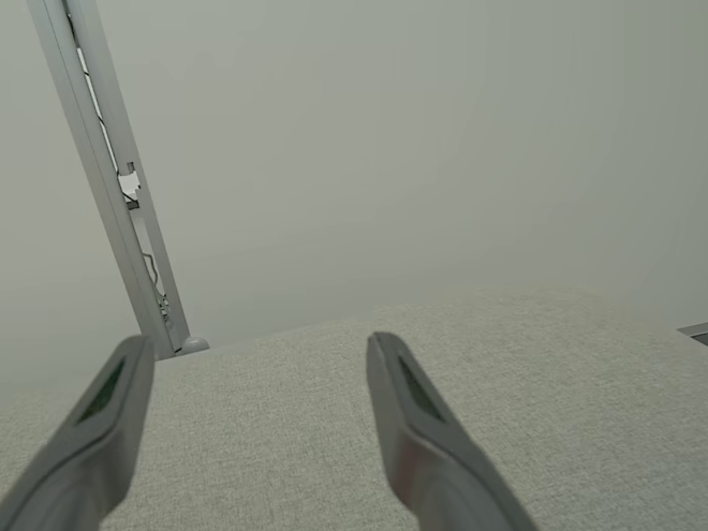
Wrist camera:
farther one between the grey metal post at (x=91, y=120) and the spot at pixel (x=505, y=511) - the grey metal post at (x=91, y=120)
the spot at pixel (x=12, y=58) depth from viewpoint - 0.528 m
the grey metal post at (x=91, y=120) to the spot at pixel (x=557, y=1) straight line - 0.571 m
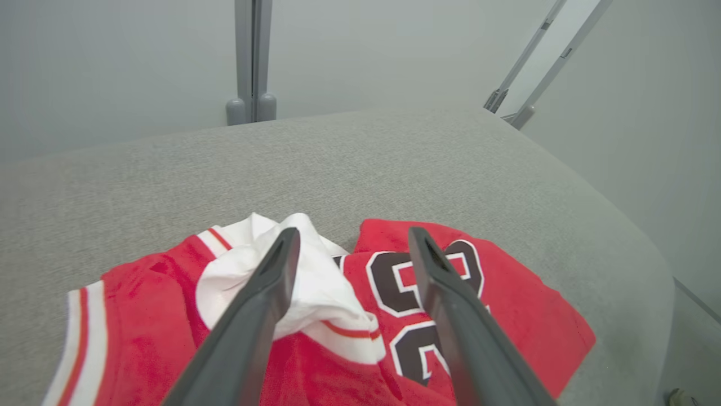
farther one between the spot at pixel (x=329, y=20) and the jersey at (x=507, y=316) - the spot at pixel (x=329, y=20)
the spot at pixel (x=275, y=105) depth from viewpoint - 0.614 m
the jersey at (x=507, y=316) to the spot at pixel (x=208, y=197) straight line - 0.244 m
